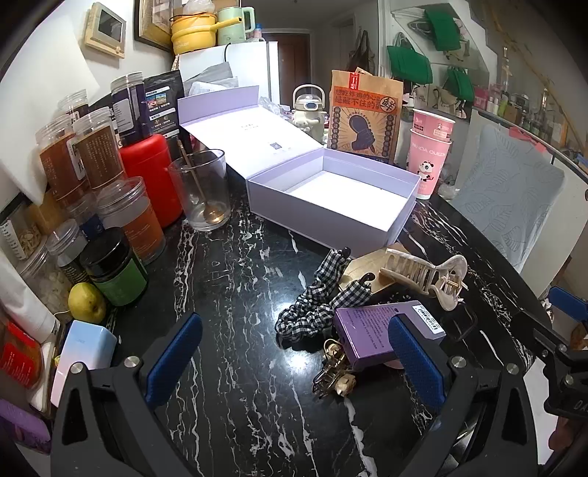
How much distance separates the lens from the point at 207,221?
31.9 centimetres

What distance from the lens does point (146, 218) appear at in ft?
0.84

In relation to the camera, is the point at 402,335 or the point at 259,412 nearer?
the point at 402,335

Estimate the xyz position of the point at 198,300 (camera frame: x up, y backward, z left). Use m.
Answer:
(-0.059, -0.236, 0.107)

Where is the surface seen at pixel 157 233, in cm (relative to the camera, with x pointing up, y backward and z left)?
(2.2, -28.5, 19.7)

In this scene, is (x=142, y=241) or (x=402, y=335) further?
(x=142, y=241)

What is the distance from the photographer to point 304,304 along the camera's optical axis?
199 millimetres

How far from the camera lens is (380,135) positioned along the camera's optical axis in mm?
410

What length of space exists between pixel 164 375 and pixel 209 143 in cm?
38.6

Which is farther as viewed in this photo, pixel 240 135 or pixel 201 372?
pixel 240 135

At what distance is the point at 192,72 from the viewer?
29.58 inches

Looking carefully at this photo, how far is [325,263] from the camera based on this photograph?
0.20 m

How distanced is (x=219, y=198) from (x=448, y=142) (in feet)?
1.36

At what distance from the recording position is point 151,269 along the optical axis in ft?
0.89

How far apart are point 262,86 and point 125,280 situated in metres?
1.10

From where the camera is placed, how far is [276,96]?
0.97 m

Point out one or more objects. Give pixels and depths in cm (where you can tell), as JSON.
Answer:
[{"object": "lemon", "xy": [86, 303]}, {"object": "spoon", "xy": [202, 191], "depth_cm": 28.5}, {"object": "open lilac box", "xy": [331, 195], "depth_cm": 40.1}, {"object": "paper bag", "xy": [364, 117], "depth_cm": 39.9}, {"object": "gold clip", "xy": [334, 371], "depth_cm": 15.6}, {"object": "red canister", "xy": [151, 176], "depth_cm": 28.0}]

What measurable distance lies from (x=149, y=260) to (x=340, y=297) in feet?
0.88
